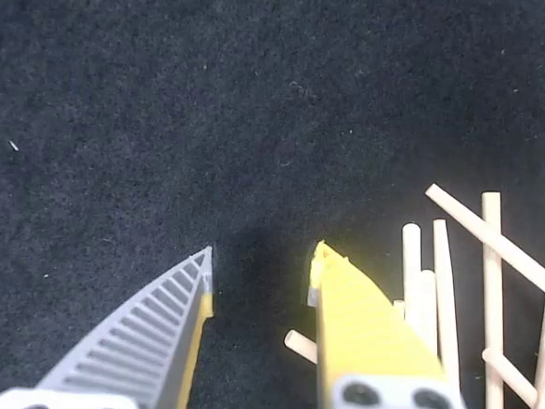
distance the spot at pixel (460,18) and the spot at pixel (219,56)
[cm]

Straight line: 8.3 cm.

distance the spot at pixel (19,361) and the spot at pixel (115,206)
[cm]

Straight line: 6.1 cm.

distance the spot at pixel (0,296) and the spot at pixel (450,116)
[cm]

Straight line: 16.3 cm.

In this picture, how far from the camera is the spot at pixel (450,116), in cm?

Somewhere near 14.8 cm.

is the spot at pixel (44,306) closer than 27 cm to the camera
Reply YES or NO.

YES

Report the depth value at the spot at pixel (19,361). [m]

I'd say 0.140 m.

